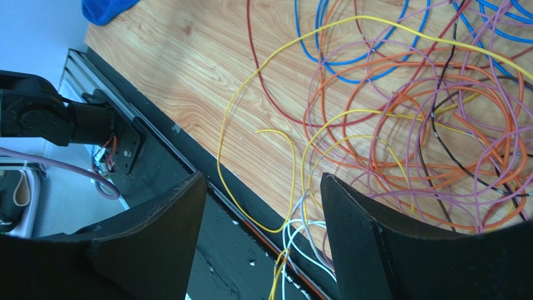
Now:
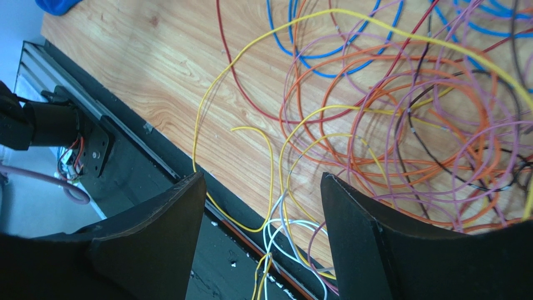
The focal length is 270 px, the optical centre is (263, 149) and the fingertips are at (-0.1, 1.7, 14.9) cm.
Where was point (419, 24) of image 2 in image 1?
[444, 31]
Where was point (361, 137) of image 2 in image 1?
[383, 141]
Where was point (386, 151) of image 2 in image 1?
[408, 155]
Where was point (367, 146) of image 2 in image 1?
[389, 150]
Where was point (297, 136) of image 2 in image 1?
[320, 139]
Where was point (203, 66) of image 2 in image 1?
[232, 71]
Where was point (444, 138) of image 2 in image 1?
[469, 143]
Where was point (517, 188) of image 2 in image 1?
out of view
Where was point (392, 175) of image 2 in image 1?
[414, 179]
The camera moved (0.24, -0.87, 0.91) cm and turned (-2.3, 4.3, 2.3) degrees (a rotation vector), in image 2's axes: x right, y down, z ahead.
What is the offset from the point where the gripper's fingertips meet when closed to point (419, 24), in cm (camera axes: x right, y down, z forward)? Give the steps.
Same point in image 1: (444, 31)
Lens distortion: small
With the camera's turn undone = (444, 31) rotated by (2.3, -4.3, -2.3) degrees = (414, 17)
Shift in y = 17 − 24 = -7 px, too small to triangulate
Estimated depth ≈ 16.6 cm
Right of the camera ≈ 9.7 cm
Down from the camera ≈ -7.8 cm
Offset = (right, down, depth) − fingertips = (9.7, -7.8, 16.6) − (-0.1, 1.7, 14.9) = (9.8, -9.5, 1.7) cm
Between the fingers? no
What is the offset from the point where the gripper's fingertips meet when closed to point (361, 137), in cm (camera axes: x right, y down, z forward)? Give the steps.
Same point in image 1: (383, 141)
Lens distortion: small
With the camera's turn undone = (383, 141) rotated by (2.3, -4.3, -2.3) degrees = (359, 126)
Shift in y = 126 − 137 = -11 px
Pixels from centre = 126 − 149 = -23 px
Depth = (focal length × move down − pixels from centre × move ahead) ÷ shift = (270 × (-0.87) − (-23) × 0.91) ÷ (-11) = (-234.9 − (-20.93)) ÷ (-11) = -213.97 ÷ (-11) = 19.5 cm
Right of the camera = (x − centre x) × depth ÷ focal length = (361 − 263) × 19.5 ÷ 270 = 7.1 cm
Down from the camera = (y − centre y) × depth ÷ focal length = (137 − 149) × 19.5 ÷ 270 = -0.9 cm
Offset = (right, down, depth) − fingertips = (7.1, -0.9, 19.5) − (-0.1, 1.7, 14.9) = (7.2, -2.6, 4.6) cm
Between the fingers? no
